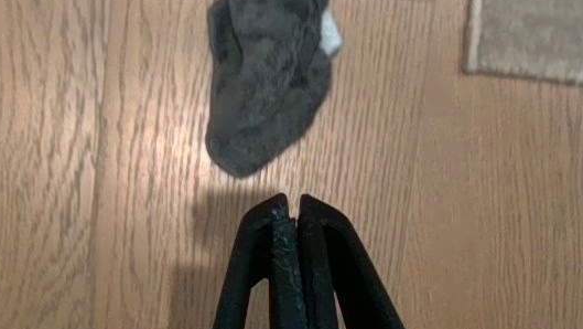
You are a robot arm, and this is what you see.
depth from camera for the surface at [128, 40]
In cm, please. Leave out the unit. Answer: 57.5
Depth check: which is nearer the camera, the cloth @ [268, 51] or the surface at [500, 82]? Answer: cloth @ [268, 51]
Q: distance between the surface at [549, 82] and the cloth @ [268, 51]? In cm, please. Leave out the unit. Answer: 24.0
The surface at [367, 170] — depth? In cm, please. Leave out the unit. Answer: 59.4
Give an estimate of the distance between the surface at [500, 82] and the surface at [565, 197]. In cm, please. Leave out the unit. Answer: 10.8
quick q: the surface at [211, 283] under 32 centimeters from the cam? Answer: No
What's the z-distance of the surface at [565, 197] from the camera? In cm, please. Leave out the unit. Answer: 61.1
